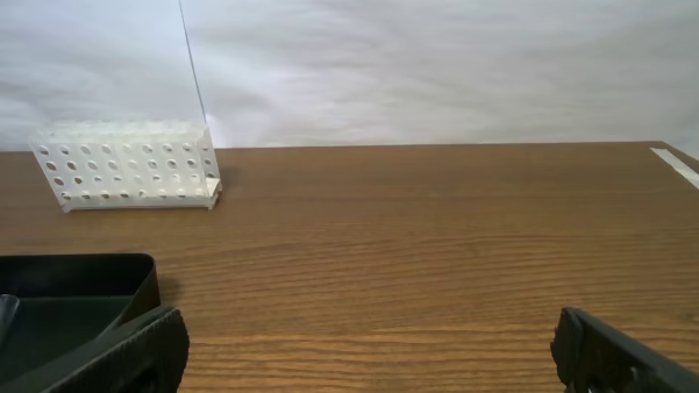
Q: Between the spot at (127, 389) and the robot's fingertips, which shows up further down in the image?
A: the spot at (127, 389)
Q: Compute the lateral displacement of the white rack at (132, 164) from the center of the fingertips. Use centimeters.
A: left: 29.1 cm
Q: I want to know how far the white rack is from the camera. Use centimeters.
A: 42.7 cm
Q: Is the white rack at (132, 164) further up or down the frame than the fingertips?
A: up
